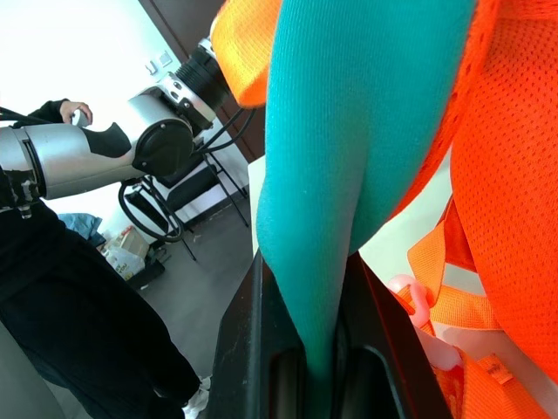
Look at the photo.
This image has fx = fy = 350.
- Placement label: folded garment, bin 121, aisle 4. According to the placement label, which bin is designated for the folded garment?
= The folded garment is designated for bin 121.
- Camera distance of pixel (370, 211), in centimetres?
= 6.3
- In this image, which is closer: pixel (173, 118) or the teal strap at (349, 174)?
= teal strap at (349, 174)
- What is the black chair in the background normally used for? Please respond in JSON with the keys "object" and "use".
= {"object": "chair", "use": "sitting"}
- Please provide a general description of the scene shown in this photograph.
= A dark gripper holds a teal piece of fabric joined to bright orange mesh material, with orange straps lying on a pale surface to the right. On the left, a silver-grey robot arm extends in front of a person dressed in dark clothing. The background shows a room with a grey floor, white walls and a black seat.
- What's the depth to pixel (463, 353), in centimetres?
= 18.7
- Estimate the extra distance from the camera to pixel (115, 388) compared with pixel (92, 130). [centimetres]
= 54.1
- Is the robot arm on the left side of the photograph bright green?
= No, it is not.
